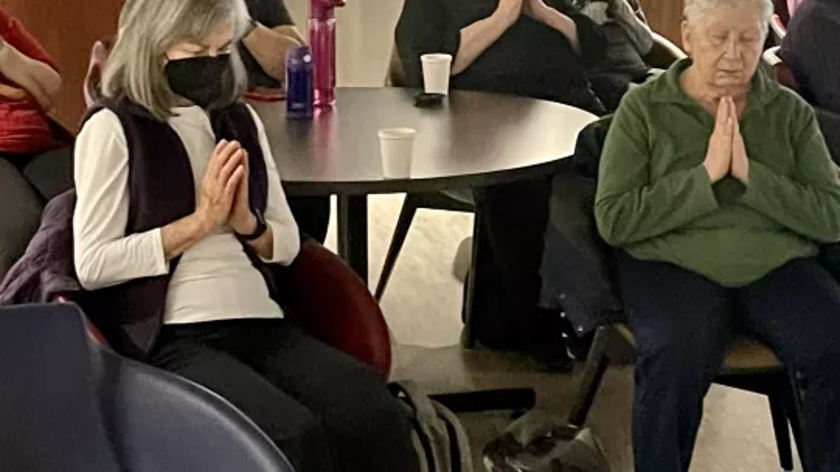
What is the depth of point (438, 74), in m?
3.58
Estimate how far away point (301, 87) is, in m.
3.39
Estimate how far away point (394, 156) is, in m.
2.83
